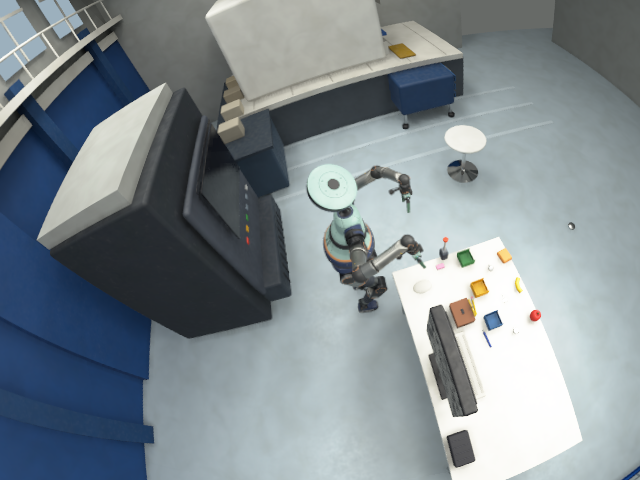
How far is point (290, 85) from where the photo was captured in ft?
12.702

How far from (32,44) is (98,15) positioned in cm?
200.4

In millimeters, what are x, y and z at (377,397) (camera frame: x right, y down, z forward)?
(477, 1305, 2325)

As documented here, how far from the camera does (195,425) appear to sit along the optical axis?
253.5 centimetres

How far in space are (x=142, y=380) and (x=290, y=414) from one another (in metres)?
1.866

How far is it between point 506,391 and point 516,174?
8.633 feet

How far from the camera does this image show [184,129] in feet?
7.205

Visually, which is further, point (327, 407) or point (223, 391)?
point (223, 391)

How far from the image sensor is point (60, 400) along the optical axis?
178.2 centimetres

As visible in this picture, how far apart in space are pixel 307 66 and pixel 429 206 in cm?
240.2

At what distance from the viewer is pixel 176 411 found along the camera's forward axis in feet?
8.721

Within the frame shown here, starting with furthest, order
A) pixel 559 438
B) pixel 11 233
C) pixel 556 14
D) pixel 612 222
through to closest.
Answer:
pixel 556 14 → pixel 612 222 → pixel 11 233 → pixel 559 438

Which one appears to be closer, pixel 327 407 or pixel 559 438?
pixel 559 438

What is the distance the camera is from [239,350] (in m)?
2.887

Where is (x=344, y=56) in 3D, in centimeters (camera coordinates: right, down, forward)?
(32.5, -243.5, 363.1)

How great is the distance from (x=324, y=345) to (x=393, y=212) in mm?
1573

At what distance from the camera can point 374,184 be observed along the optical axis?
140.85 inches

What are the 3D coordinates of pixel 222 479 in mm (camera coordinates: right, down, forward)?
(-899, 2209, 2177)

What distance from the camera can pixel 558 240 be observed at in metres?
2.541

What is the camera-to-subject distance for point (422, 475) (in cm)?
185.7

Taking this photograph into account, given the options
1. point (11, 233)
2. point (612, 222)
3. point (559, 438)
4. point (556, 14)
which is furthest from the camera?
point (556, 14)

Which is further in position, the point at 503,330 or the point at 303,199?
the point at 303,199

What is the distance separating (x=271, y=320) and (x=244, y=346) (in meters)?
0.382
